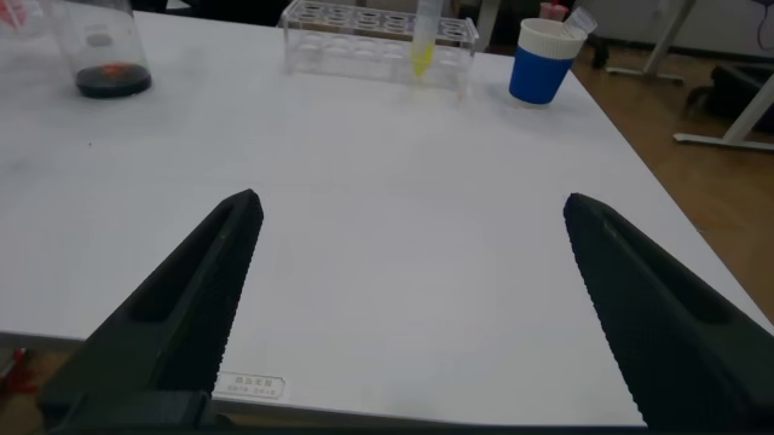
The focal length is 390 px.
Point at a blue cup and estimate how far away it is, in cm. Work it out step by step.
Pixel: (549, 41)
Endpoints: (516, 56), (569, 67)
Size in pixels = sqrt((569 - 516)^2 + (67 - 56)^2) = 54 px
True size: about 6.4 cm
Distance = focal length * true size / size in pixels = 390 * 6.4 / 54 = 46.2 cm
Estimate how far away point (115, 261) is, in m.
0.270
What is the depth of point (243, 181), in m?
0.346
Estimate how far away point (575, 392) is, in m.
0.235
